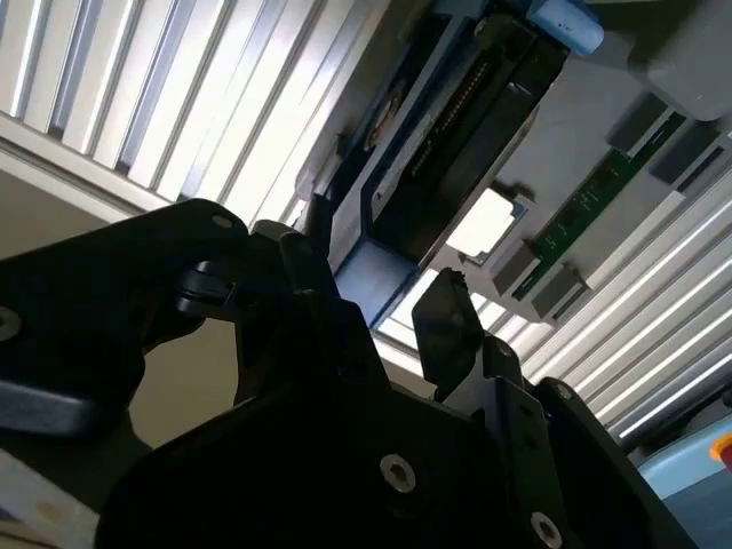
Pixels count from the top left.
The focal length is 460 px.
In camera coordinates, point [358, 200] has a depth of 15 centimeters.
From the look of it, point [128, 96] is 26 centimeters from the camera.
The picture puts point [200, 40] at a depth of 24 centimeters.
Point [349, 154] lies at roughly 24 centimeters from the camera.
